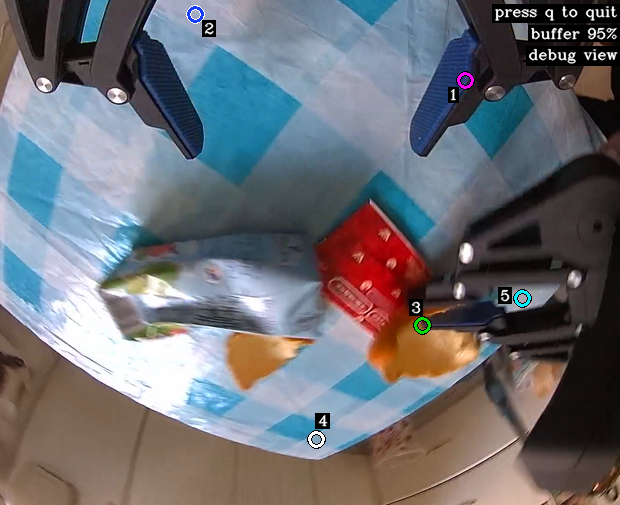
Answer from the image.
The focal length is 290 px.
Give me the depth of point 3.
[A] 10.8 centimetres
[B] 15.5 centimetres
B
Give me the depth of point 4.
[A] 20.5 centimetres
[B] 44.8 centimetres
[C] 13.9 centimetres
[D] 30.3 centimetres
D
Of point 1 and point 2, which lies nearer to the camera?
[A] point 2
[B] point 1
B
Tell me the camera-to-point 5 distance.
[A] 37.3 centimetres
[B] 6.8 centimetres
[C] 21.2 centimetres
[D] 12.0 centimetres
C
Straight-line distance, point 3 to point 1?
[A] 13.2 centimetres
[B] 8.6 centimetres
A
